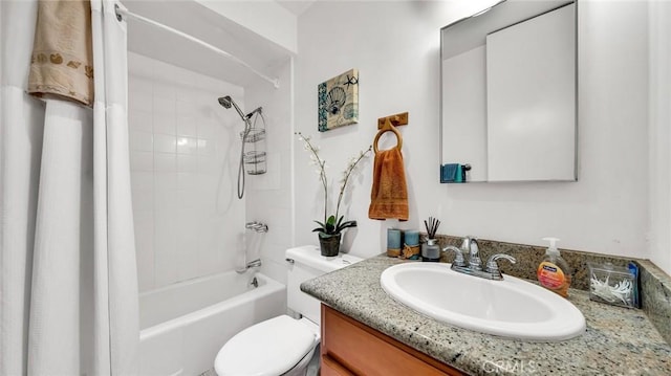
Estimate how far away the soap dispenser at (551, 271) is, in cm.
65.4
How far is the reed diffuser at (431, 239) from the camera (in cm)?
93.9
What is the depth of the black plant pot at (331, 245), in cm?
123.4
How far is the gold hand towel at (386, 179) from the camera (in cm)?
105.5
